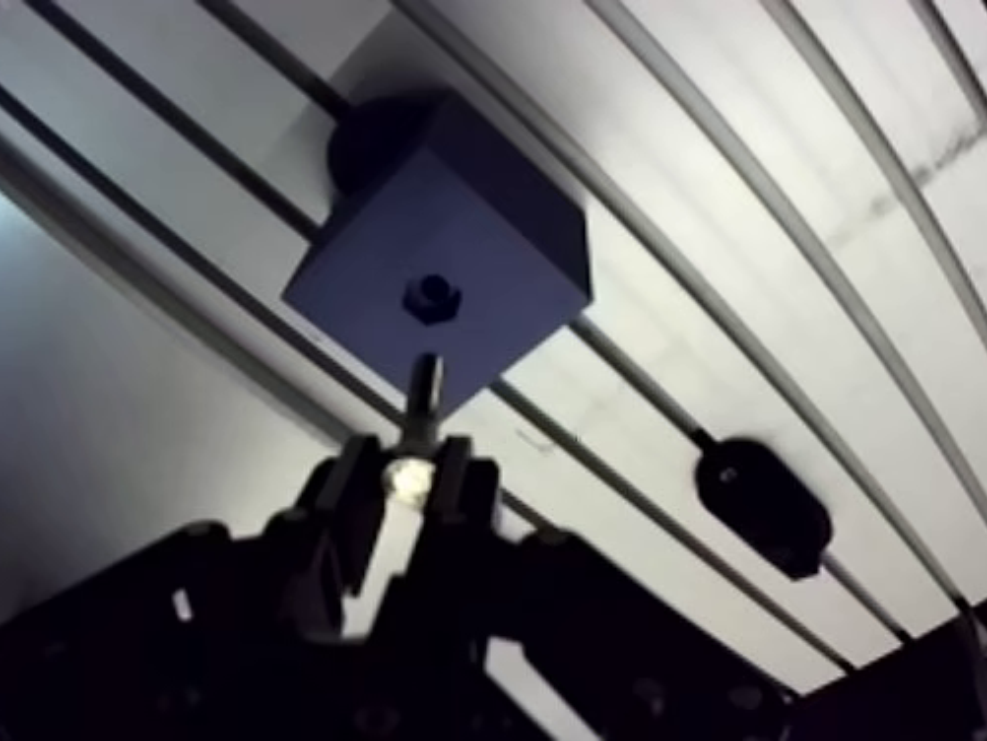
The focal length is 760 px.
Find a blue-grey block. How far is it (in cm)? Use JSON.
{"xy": [463, 217], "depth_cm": 22.5}
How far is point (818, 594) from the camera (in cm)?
45.1
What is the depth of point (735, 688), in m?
0.094
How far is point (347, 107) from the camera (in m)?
0.276
